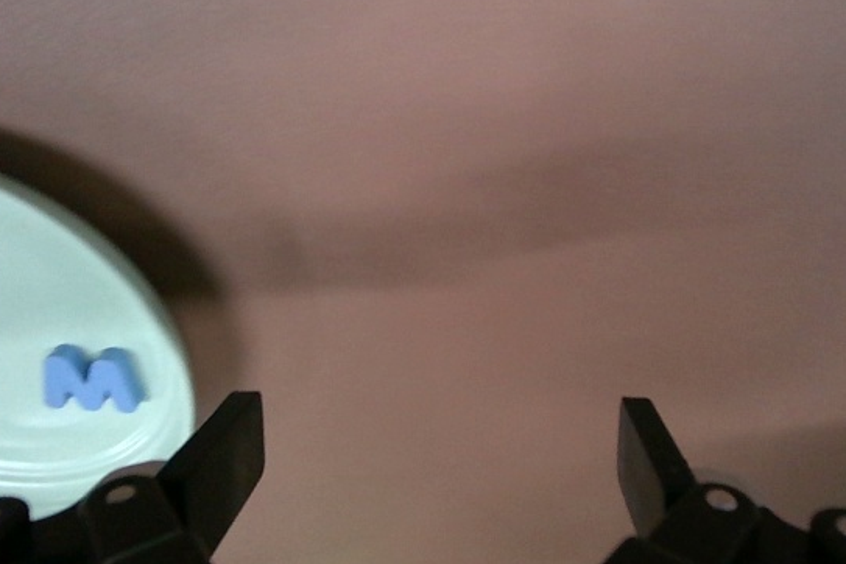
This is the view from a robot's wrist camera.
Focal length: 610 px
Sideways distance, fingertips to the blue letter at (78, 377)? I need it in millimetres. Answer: 161 millimetres to the left.
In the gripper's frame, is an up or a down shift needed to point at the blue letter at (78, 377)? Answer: Down.
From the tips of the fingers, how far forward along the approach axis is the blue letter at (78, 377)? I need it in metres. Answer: 0.089 metres.
